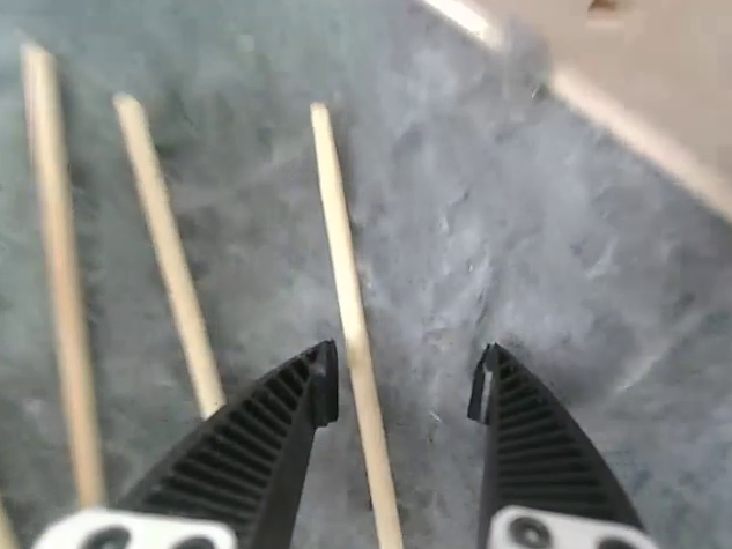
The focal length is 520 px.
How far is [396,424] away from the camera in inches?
5.29

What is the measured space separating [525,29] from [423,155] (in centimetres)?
4.0

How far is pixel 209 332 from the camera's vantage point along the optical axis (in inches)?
5.45

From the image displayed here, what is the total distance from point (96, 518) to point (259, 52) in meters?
0.118

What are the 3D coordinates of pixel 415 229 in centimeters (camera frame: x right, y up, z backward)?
(1.3, 1.2, -13.8)

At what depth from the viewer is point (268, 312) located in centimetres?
13.8

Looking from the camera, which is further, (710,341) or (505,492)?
(710,341)

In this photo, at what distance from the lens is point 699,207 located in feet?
0.446

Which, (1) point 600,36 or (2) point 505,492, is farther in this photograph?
(1) point 600,36

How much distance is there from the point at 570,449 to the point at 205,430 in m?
0.065

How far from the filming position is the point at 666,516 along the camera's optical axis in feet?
0.433

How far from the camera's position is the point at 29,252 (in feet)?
0.465

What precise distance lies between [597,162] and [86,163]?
13.7 centimetres

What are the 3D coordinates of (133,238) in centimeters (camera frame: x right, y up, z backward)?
(-6.3, 1.0, -14.1)

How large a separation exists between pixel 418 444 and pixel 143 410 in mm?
72

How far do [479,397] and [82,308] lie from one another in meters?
0.105

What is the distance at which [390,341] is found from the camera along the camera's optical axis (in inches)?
5.36

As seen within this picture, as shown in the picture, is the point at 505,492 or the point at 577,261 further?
the point at 577,261

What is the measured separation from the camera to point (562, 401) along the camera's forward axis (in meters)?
0.134

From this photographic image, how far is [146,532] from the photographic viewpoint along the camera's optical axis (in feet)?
0.237

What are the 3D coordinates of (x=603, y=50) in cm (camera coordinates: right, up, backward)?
(5.5, 5.2, -12.3)
